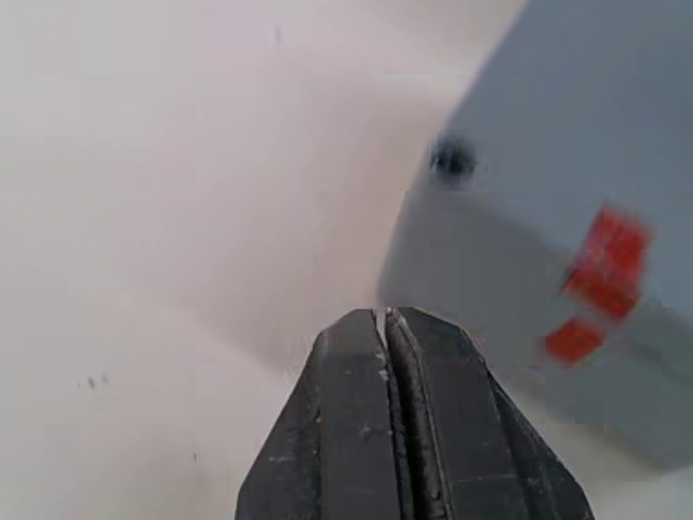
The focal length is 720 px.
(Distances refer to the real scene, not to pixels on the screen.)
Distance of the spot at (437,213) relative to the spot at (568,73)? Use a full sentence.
The segment joining the spot at (568,73) and the spot at (437,213) has a length of 3.1 cm.

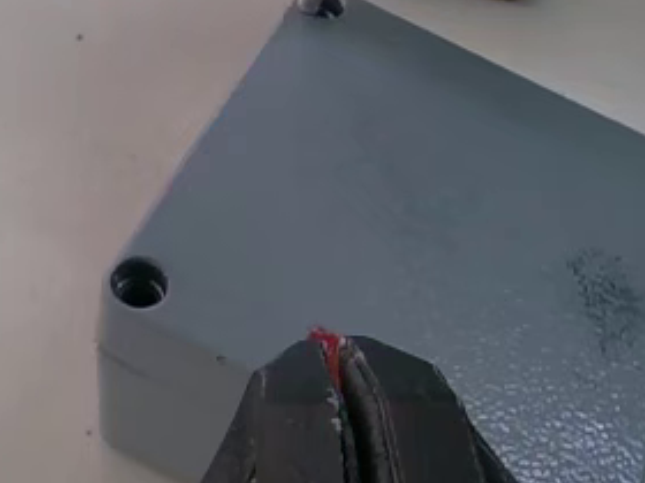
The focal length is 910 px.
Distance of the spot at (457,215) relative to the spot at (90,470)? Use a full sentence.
The segment joining the spot at (90,470) and the spot at (457,215) has a length of 7.7 cm.

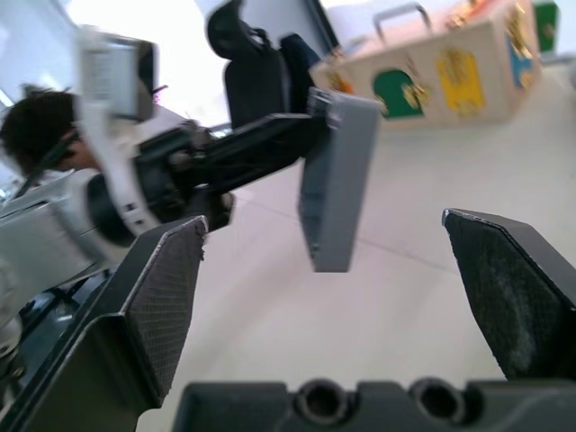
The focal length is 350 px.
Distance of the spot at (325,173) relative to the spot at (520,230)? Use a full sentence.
The segment joining the spot at (520,230) and the spot at (325,173) has a length of 10.3 cm.

